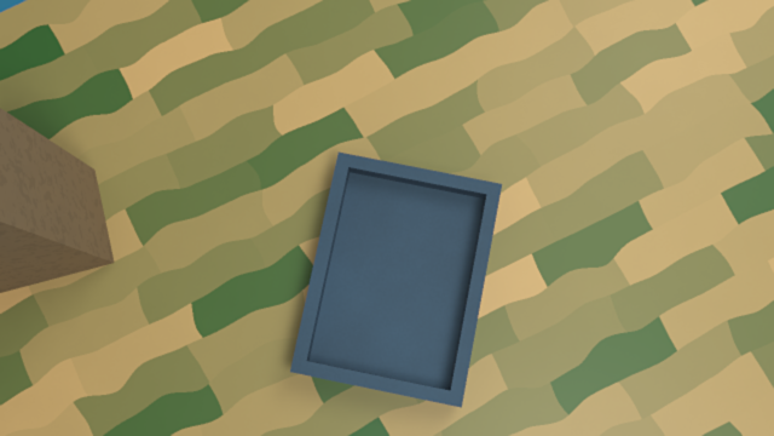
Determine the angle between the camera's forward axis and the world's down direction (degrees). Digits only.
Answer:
10
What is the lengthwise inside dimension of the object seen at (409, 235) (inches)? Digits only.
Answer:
2.7
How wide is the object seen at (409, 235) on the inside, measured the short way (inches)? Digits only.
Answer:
2.0
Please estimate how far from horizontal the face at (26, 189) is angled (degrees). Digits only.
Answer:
90
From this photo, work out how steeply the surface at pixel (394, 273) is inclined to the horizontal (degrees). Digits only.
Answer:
0
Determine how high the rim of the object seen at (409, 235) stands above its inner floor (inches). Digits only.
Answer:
0.3
